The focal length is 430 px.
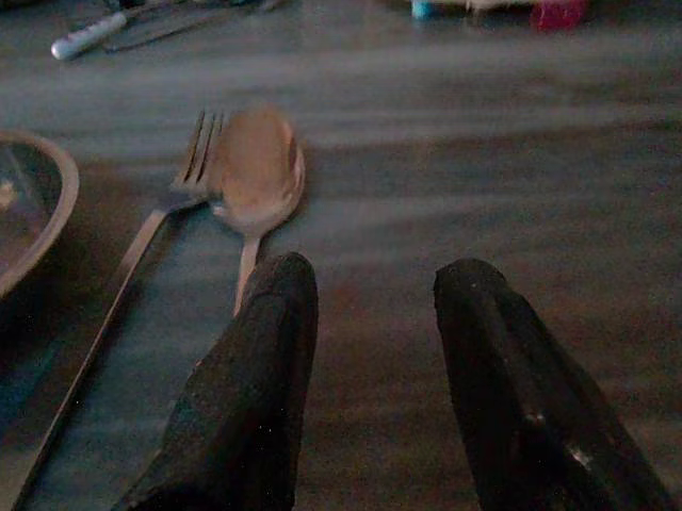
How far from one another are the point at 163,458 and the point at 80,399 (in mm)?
84

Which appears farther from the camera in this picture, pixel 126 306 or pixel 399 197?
pixel 399 197

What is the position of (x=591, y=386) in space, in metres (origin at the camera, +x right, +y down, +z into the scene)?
(0.037, 0.020, 0.062)

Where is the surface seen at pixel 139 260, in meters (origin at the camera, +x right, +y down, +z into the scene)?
(-0.070, 0.004, 0.152)

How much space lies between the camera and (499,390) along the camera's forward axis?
0.064m

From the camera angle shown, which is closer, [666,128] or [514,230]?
[514,230]

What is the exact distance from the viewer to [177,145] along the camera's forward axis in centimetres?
22.3

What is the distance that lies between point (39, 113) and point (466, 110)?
0.860 ft

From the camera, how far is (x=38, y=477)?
0.346 feet

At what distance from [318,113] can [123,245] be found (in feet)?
0.406

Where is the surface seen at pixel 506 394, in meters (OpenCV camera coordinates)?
(0.025, 0.021, 0.062)

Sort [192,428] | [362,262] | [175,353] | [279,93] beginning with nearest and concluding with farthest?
[192,428] → [175,353] → [362,262] → [279,93]

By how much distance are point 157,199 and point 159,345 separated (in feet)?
0.260

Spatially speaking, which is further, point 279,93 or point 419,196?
point 279,93

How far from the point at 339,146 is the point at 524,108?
99 millimetres

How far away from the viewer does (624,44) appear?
26.8cm

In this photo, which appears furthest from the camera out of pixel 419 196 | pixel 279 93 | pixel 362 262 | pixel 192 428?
pixel 279 93

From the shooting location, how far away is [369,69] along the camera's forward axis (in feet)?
0.897

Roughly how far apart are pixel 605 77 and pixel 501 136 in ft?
0.302

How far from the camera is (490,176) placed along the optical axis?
0.180 meters

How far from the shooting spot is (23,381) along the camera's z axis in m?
0.123

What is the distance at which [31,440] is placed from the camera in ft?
0.360

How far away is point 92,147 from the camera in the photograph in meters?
0.230
